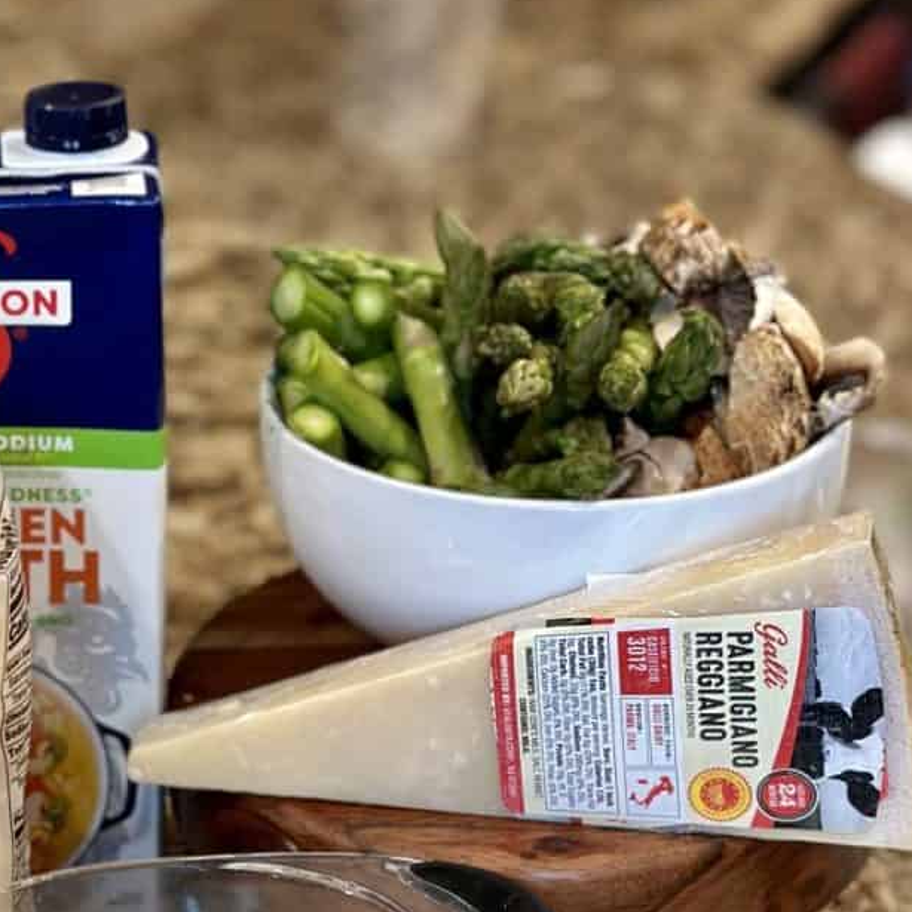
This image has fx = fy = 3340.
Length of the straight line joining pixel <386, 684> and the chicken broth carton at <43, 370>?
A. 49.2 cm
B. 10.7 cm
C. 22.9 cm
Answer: B
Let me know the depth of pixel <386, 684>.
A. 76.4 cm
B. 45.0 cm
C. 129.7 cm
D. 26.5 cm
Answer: A
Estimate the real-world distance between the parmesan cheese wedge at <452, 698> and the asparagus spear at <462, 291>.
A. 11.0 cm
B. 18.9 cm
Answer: A
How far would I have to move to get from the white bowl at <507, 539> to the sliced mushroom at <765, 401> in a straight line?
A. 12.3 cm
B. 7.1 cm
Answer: B
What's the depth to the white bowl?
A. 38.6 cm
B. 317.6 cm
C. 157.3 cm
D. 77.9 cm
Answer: D
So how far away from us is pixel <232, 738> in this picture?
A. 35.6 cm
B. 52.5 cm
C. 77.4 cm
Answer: C
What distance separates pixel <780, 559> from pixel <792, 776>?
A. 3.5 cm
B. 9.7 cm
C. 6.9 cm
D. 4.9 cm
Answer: D
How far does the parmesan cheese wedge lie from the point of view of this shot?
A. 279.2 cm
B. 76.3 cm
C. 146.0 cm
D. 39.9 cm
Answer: B
